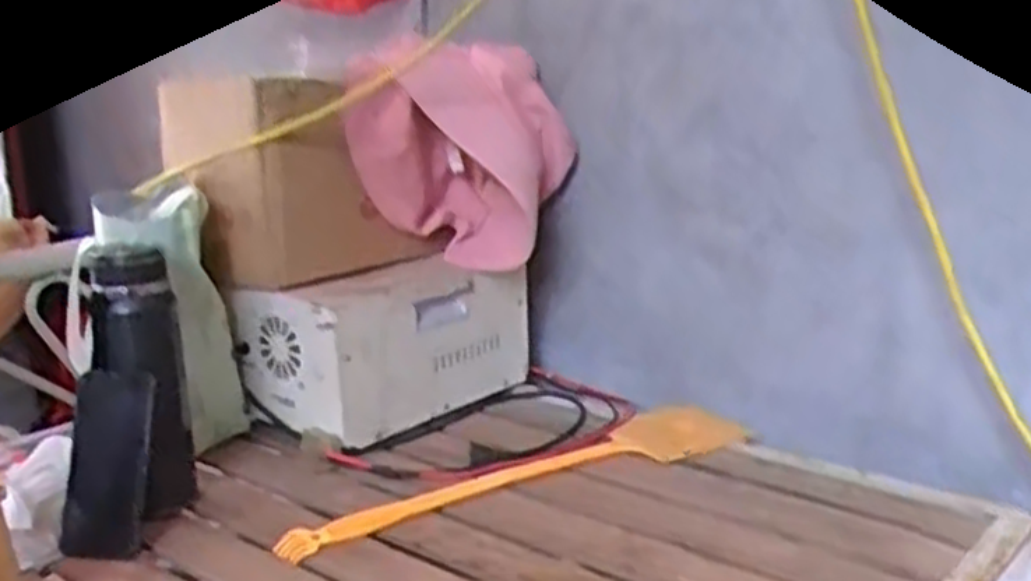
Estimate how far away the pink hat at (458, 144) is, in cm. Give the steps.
Opposite edges: (348, 153), (576, 153)
Physical size ≈ 27.2 cm
Size in pixels = 576 - 348 = 228 px
Focal length ≈ 1070 px
Distance from the camera = focal length · physical size / size in pixels = 1070 · 27.2 / 228 = 127.6 cm
